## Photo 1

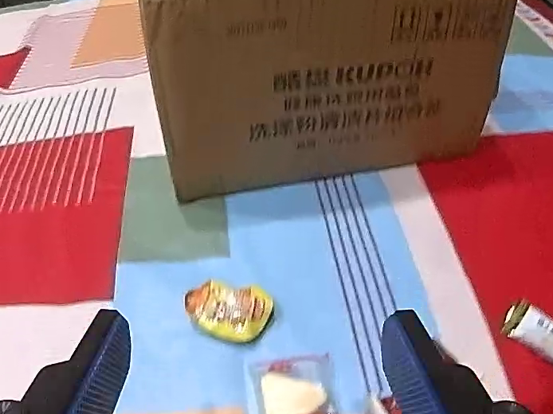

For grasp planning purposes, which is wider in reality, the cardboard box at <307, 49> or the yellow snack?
cardboard box
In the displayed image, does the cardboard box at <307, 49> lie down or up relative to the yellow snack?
up
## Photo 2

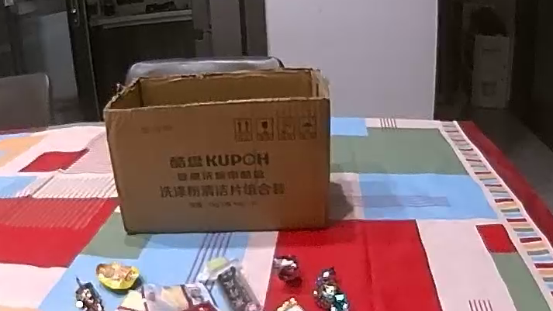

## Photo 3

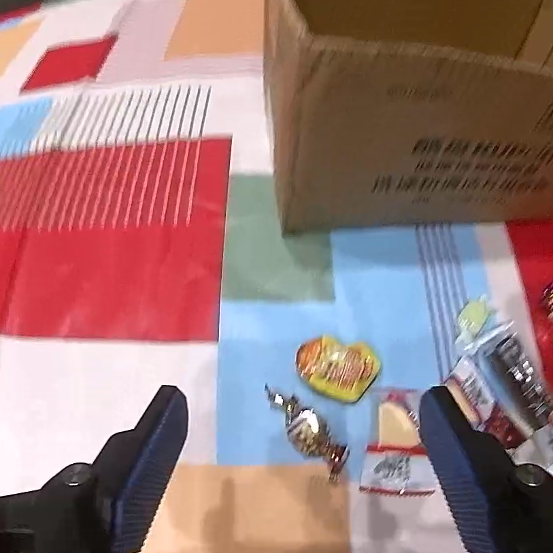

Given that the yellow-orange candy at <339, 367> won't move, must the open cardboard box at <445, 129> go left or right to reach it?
left
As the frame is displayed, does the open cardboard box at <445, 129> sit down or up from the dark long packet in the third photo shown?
up
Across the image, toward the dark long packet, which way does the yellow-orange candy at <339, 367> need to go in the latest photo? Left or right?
right
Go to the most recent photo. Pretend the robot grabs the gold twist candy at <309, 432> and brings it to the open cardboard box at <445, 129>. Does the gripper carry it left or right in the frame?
right
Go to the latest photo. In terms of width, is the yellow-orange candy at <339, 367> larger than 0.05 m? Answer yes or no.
no
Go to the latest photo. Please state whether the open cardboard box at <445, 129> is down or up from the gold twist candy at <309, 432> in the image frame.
up
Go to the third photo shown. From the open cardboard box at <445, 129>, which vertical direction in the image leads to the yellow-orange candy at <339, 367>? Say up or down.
down
